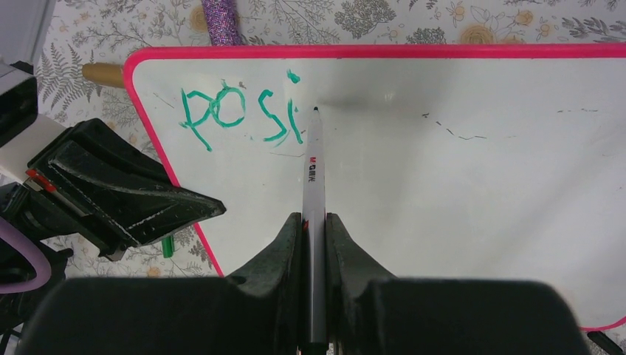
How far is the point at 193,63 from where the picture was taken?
18.3 cm

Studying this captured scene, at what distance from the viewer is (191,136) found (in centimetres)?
22.0

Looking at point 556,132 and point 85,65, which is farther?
point 85,65

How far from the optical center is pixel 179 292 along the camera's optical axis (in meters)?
0.033

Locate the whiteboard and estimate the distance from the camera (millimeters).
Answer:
(472,193), 227 millimeters

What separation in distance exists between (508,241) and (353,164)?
0.148m

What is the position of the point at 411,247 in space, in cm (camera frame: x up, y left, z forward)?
(-5.7, -8.3, 27.7)

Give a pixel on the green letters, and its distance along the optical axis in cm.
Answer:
(236,110), 20.1 cm

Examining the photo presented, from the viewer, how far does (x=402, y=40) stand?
15.50 inches

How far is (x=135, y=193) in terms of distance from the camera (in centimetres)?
24.1

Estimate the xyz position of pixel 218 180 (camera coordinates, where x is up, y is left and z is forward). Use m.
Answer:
(0.001, 0.075, 0.246)

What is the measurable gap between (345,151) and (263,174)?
6.4cm

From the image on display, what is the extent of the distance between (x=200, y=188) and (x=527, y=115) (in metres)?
0.231

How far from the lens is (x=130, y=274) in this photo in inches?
17.74

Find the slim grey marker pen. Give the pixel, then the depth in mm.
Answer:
(314, 186), 144 mm

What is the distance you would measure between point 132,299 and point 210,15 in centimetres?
44.9

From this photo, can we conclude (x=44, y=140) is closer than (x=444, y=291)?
No

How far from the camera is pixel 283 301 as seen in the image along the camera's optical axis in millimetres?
67

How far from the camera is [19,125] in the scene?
0.711 ft

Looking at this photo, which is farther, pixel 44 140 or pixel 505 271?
pixel 505 271
